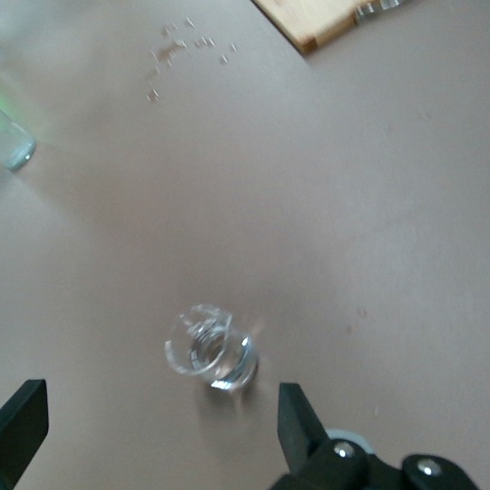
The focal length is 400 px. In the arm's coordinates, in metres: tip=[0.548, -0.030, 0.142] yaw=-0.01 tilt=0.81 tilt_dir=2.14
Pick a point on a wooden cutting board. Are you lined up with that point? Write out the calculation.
Wooden cutting board: at (310, 22)
Going straight down, the gripper lands at: (277, 422)
Gap right in the image ≈ 0.091 m
Gap up in the image ≈ 0.399 m
Image right, in the arm's axes = (cos(yaw), sin(yaw)) = (cos(-0.01), sin(-0.01)) = (1.000, -0.010)
Image up, in the arm's axes = (-sin(yaw), cos(yaw)) = (0.010, 1.000)
Move = gap right × image right + gap up × image up = 0.091 × (1.000, -0.010) + 0.399 × (0.010, 1.000) = (0.095, 0.398) m
New position = tip + move = (0.548, -0.030) + (0.095, 0.398) = (0.643, 0.368) m
Distance to move = √(0.095² + 0.398²) = 0.409 m
Lined up (within 0.02 m)? 0.409 ≥ 0.02, so no
